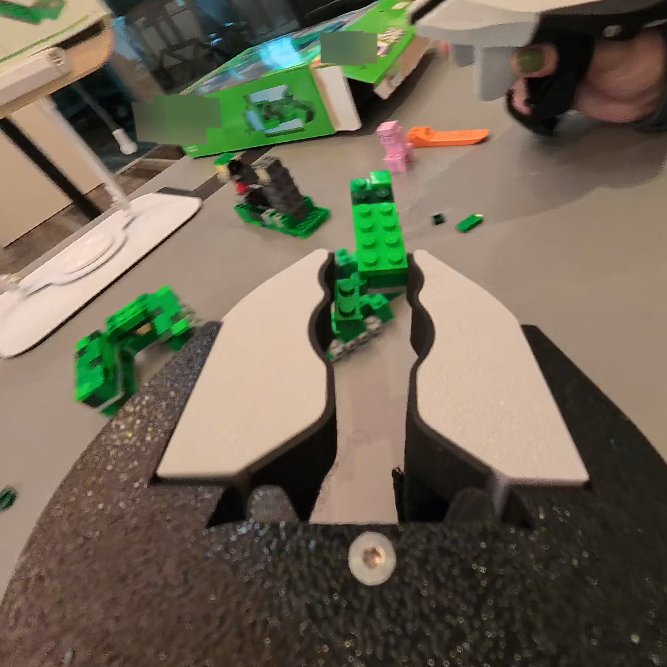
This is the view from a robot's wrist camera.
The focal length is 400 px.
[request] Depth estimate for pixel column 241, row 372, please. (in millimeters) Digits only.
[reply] 84
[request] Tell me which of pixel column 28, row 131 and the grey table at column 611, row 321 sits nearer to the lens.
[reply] grey table at column 611, row 321
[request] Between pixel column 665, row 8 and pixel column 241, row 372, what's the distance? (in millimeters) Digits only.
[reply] 250
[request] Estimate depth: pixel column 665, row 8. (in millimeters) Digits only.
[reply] 156
